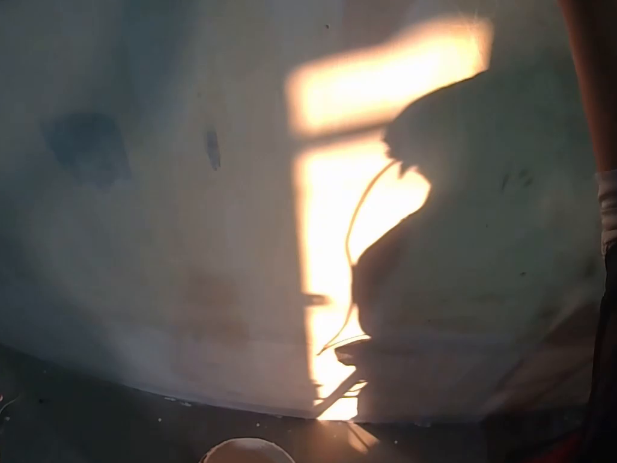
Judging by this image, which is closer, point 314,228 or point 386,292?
point 314,228

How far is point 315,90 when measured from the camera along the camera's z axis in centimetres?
50.2

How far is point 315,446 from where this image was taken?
53.94 inches

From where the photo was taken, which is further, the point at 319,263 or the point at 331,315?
the point at 331,315

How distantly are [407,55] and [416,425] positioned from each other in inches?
57.16

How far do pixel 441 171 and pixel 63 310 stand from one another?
1150 millimetres

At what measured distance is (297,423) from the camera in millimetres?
1452

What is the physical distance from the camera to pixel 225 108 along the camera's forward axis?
52.9 centimetres

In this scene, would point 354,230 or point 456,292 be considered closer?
point 354,230

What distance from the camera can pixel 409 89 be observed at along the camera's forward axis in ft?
1.584

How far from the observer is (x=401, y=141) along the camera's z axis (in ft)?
1.783

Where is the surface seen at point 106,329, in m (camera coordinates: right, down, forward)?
(-0.643, 0.309, 1.025)

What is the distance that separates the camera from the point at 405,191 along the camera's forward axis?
605 mm

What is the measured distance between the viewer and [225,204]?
26.31 inches

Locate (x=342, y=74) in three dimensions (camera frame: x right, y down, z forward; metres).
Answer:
(0.049, -0.218, 0.480)

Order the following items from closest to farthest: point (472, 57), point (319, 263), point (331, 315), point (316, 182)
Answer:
1. point (472, 57)
2. point (316, 182)
3. point (319, 263)
4. point (331, 315)

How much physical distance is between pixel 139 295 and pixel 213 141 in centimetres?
52.6

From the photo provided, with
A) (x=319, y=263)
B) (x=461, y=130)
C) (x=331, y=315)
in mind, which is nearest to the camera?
(x=461, y=130)

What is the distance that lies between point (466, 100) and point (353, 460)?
1.404 metres

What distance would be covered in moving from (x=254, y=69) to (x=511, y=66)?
1.212 feet

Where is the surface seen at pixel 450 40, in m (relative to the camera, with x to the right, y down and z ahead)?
(0.192, -0.256, 0.421)

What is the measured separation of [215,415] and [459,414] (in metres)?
1.064

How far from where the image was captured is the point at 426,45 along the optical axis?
43.6 centimetres
